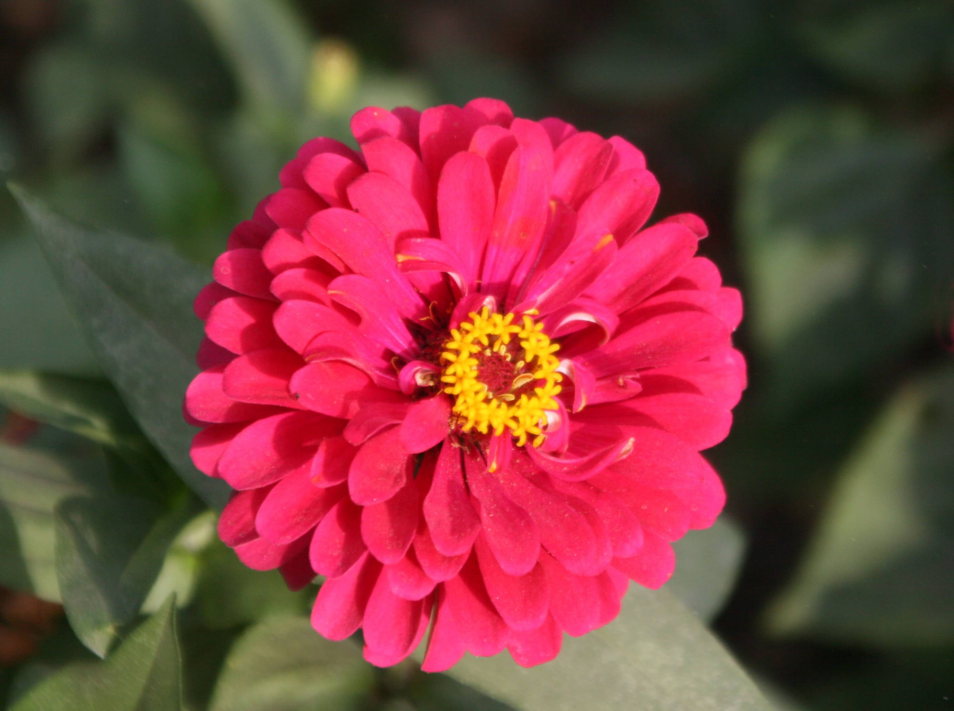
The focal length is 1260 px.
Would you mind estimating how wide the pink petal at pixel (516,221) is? The pink petal at pixel (516,221): about 0.3 inches.
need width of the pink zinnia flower It's about 3.0 inches across.
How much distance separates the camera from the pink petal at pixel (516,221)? 6.9 inches from the camera.
